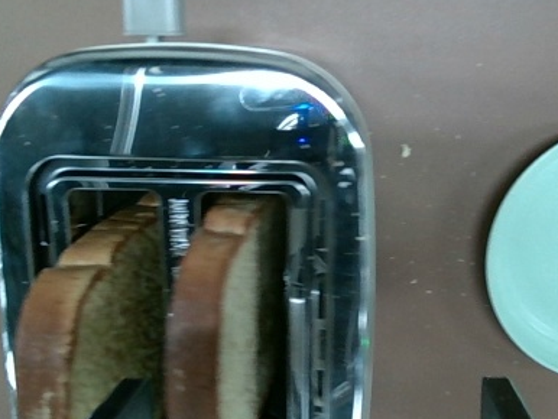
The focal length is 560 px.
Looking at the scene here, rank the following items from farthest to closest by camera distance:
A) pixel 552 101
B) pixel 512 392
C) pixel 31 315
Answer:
1. pixel 552 101
2. pixel 31 315
3. pixel 512 392

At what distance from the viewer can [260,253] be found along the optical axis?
0.749 ft

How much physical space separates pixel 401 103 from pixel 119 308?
24.2 centimetres

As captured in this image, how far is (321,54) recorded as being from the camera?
0.385 m

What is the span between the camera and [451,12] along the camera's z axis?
370 mm

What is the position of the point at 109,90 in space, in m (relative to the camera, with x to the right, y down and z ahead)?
(-0.063, -0.045, 0.219)

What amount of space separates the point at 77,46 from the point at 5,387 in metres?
0.271

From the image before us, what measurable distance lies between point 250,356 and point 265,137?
0.086 meters

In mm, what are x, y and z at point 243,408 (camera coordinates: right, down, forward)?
(-13, 77, 225)

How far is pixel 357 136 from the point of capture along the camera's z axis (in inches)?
8.56

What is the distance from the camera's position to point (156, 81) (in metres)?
0.217

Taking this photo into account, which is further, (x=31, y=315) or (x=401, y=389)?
(x=401, y=389)

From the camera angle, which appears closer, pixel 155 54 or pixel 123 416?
pixel 123 416

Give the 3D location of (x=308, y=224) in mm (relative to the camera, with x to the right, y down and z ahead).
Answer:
(12, 6, 227)

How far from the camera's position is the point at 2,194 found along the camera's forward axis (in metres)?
0.232

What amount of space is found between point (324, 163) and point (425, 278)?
0.232 m

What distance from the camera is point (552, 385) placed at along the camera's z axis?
434 mm

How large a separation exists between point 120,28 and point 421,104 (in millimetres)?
215

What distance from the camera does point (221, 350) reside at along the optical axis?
0.661ft

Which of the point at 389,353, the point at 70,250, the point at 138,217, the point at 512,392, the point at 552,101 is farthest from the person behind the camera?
the point at 389,353

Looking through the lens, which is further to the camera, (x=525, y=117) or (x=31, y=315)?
(x=525, y=117)

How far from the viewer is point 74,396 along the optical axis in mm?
209

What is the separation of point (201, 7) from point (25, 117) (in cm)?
19.7
